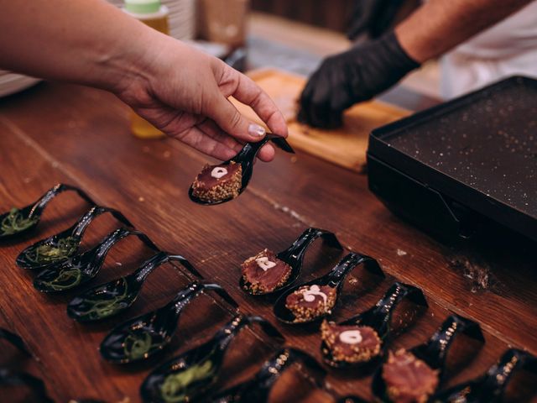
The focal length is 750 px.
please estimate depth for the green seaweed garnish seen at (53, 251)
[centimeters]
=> The camera is 71.3 cm from the green seaweed garnish seen at (53, 251).
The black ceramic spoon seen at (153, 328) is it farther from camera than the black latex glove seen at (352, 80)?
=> No
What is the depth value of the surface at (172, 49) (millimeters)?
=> About 692 mm.
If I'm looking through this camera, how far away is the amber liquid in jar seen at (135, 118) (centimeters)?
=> Its depth is about 92.9 cm.
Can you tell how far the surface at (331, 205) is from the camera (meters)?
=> That's 0.809 m.
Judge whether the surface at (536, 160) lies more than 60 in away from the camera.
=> No
